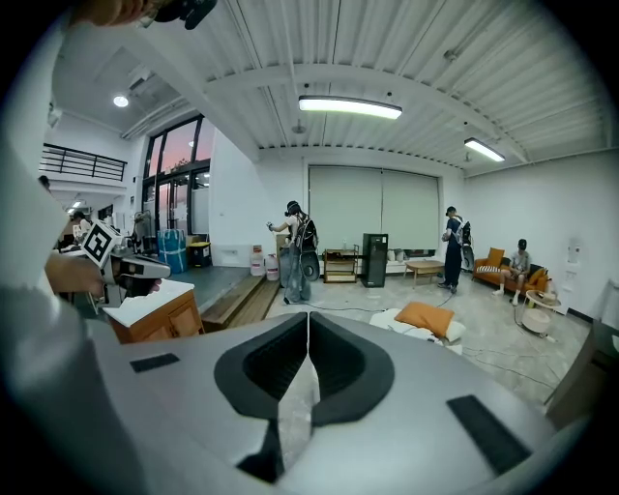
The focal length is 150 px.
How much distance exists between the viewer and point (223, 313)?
148.9cm

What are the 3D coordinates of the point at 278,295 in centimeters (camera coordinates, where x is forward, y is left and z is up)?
(240.4, 57.2, -85.1)

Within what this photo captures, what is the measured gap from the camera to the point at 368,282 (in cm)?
266.2

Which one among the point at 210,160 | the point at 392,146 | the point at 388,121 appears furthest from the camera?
the point at 210,160

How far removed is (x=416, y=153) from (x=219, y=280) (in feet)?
15.888

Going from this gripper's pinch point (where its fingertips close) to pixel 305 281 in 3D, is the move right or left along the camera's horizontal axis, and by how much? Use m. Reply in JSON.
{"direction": "left", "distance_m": 0.095}

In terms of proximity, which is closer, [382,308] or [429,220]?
[382,308]

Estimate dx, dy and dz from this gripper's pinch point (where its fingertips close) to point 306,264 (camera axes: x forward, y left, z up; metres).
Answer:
(2.078, 0.076, -0.231)

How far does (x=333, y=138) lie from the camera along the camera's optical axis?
248.4 cm

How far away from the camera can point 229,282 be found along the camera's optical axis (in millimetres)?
2202

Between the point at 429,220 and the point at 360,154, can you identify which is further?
the point at 429,220

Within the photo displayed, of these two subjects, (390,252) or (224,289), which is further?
(390,252)

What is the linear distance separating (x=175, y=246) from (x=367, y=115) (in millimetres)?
4129

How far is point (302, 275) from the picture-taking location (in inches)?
87.86

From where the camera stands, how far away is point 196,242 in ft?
10.608

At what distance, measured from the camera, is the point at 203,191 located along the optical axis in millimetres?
3329

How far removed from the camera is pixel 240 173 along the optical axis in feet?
9.657

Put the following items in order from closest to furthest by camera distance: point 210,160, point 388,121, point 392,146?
point 388,121 < point 392,146 < point 210,160

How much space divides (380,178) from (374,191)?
0.375m

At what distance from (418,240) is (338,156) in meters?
2.763

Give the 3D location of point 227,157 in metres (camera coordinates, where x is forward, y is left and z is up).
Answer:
(2.883, 1.971, 2.081)

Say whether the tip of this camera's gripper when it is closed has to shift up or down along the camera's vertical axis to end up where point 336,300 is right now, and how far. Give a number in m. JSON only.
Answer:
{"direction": "down", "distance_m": 0.825}

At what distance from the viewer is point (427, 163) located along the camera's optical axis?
110.37 inches

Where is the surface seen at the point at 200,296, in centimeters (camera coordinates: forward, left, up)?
(166.4, 150.6, -69.1)

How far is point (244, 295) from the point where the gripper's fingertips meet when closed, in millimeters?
2204

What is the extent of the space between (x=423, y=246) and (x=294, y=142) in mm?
3859

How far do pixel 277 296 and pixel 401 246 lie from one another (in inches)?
118.40
